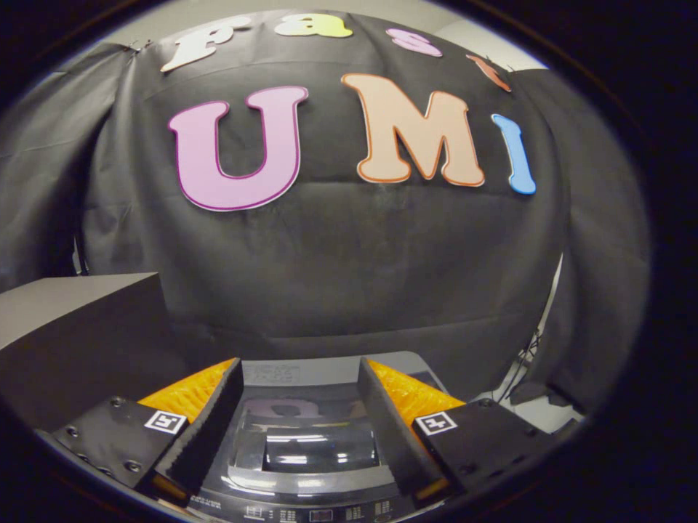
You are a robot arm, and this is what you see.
| camera-to-booth wall near (347, 276) distance | 47.7 cm. |
| pixel (240, 181) range from camera | 39.5 cm. |
| depth reading for pixel (148, 139) | 32.1 cm. |
| straight-line distance the booth wall near (347, 276) to pixel (235, 264) | 23.0 cm. |
| pixel (405, 189) / pixel (148, 139) distance | 58.4 cm. |
